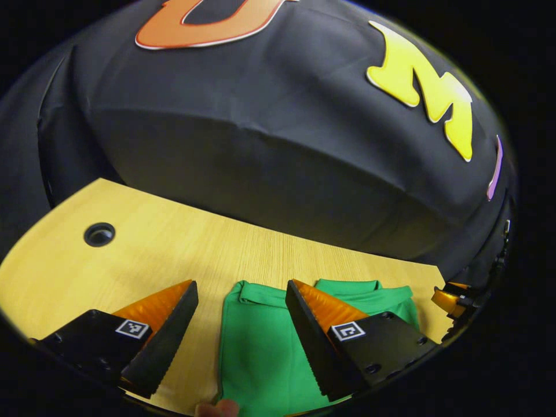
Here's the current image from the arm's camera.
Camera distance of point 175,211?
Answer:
27.5 cm.
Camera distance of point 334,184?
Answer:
27.0 cm.
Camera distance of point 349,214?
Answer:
30.3 cm.
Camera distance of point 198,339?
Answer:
12.8 cm.
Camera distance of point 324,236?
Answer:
33.5 cm.
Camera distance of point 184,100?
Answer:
19.2 cm.
